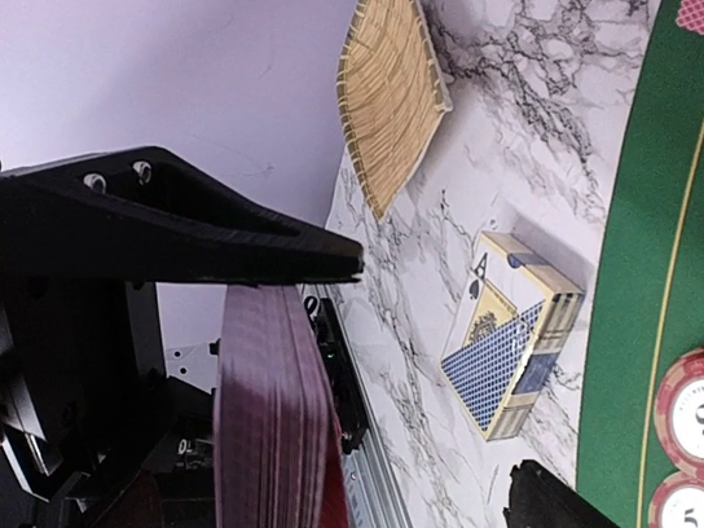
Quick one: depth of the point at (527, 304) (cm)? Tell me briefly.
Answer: Seen from the camera, the point at (527, 304) lies at a depth of 19.0 cm.
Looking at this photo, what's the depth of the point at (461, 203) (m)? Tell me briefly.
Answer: The camera is separated from the point at (461, 203) by 0.284 m.
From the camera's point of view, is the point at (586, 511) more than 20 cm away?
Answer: No.
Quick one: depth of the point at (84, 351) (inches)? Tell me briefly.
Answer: The point at (84, 351) appears at a camera distance of 4.3 in.
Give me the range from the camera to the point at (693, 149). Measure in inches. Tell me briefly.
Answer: The point at (693, 149) sits 4.9 in from the camera.
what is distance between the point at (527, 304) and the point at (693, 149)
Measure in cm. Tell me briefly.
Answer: A string stretched from the point at (527, 304) to the point at (693, 149) would measure 9.9 cm.
